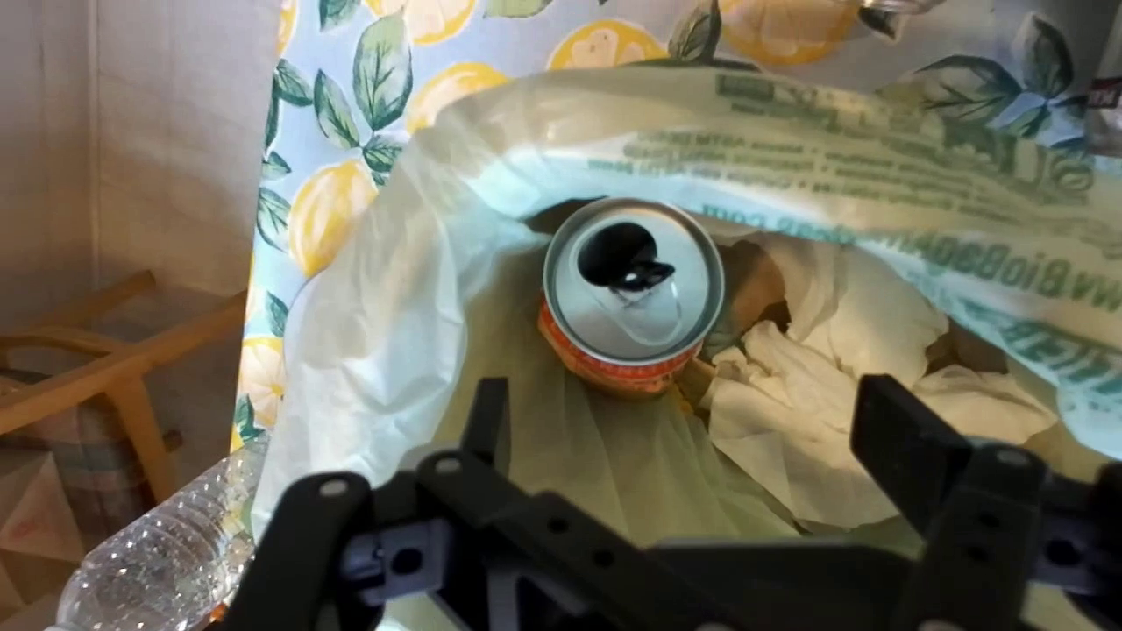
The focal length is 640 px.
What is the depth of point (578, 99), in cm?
12.9
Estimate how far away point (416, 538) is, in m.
0.113
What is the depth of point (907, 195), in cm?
11.7
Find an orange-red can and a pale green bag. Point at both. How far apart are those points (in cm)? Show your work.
Orange-red can: pixel (634, 294), depth ≈ 17.8 cm
Pale green bag: pixel (368, 316), depth ≈ 14.5 cm
Offset in the image plane ≈ 6.4 cm
Depth offset = 17.8 - 14.5 = 3.3 cm
Distance = sqrt(offset in the image plane^2 + depth offset^2) = sqrt(6.4^2 + 3.3^2) = 7.2 cm
